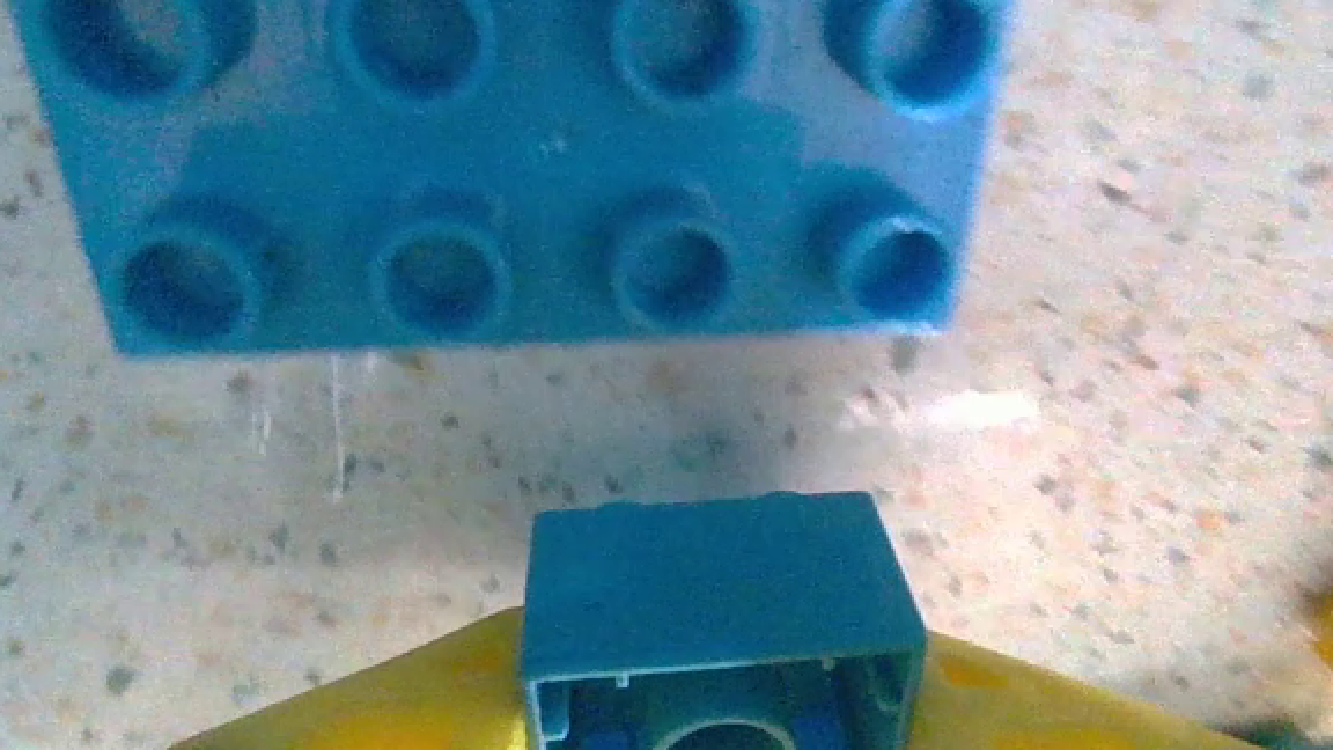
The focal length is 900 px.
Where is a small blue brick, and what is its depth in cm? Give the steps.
Position in the image: (352, 112)
Edges: (44, 109), (983, 150)
Apparent size = √((983 − 44)² + (150 − 109)²) = 940 px
True size ≈ 6.2 cm
Distance = focal length × true size ÷ apparent size = 900 × 6.2 ÷ 940 = 5.9 cm
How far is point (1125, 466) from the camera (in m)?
0.111
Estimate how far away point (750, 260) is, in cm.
6.7
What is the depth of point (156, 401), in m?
0.086
